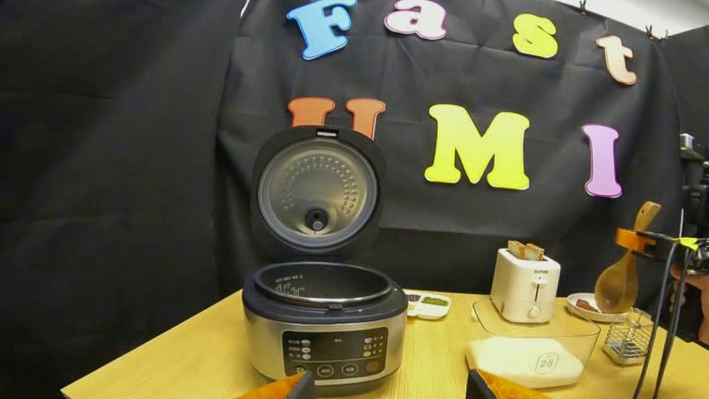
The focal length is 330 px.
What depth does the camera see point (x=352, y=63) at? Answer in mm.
1047 mm
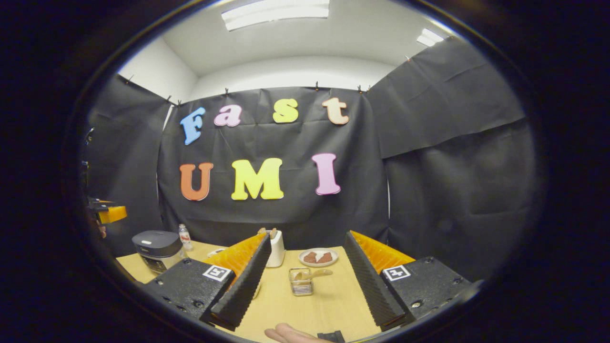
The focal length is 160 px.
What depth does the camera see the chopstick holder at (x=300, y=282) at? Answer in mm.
377 mm
